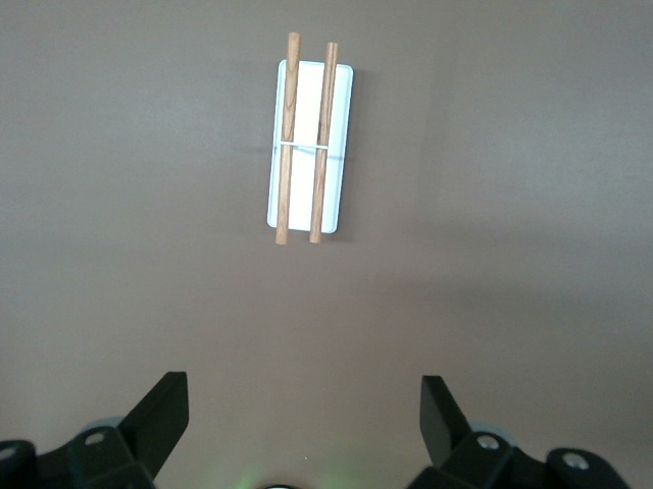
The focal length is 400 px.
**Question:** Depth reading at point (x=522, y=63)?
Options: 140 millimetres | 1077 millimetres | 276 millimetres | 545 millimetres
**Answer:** 545 millimetres

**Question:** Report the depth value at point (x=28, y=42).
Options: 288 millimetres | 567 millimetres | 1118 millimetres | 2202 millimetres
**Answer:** 567 millimetres

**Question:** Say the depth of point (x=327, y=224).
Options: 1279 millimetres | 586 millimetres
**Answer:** 586 millimetres

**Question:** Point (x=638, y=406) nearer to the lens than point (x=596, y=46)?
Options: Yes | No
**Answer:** No

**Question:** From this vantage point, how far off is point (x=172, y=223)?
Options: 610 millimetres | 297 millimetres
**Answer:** 610 millimetres

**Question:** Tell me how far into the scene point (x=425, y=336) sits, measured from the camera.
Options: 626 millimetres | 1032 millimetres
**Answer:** 626 millimetres

